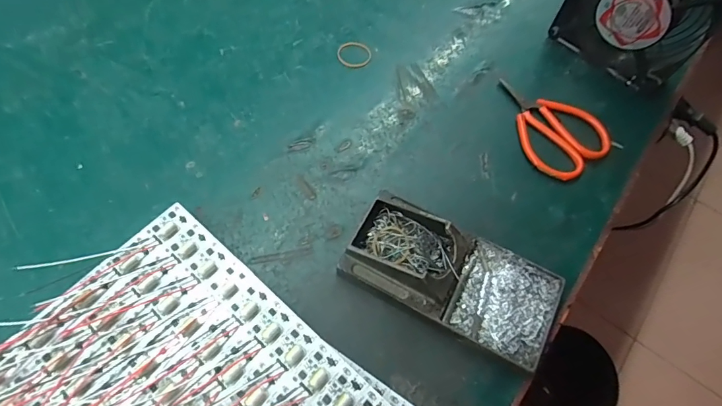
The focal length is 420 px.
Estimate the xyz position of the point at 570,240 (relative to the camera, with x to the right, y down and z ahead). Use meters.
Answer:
(0.177, 0.031, 0.352)

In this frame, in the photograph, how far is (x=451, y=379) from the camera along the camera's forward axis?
0.302 metres

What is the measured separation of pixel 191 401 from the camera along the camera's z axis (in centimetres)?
27.1

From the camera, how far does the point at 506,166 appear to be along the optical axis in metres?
0.374

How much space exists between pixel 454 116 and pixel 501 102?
51 millimetres

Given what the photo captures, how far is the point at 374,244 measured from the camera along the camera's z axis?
32.8 centimetres

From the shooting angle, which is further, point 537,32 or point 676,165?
point 676,165

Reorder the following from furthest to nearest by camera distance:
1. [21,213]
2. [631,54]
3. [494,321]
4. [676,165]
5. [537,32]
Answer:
[676,165] → [537,32] → [631,54] → [21,213] → [494,321]

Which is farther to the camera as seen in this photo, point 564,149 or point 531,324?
point 564,149

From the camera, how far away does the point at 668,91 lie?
1.334ft

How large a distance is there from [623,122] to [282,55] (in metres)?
0.344

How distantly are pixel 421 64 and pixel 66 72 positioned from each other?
0.352 meters

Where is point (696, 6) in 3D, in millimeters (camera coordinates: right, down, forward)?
(297, -175, 370)

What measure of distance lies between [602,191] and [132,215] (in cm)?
40.5

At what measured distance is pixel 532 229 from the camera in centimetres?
35.4

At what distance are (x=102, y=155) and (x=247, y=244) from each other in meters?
0.160

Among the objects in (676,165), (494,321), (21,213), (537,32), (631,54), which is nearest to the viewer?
(494,321)

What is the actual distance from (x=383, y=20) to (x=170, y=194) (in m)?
0.283

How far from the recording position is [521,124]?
1.289 ft

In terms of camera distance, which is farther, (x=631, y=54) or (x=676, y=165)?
(x=676, y=165)

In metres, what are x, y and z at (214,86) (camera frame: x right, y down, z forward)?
(-0.143, -0.114, 0.407)

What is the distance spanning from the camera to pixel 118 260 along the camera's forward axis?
12.24 inches

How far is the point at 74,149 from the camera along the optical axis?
37.2 centimetres
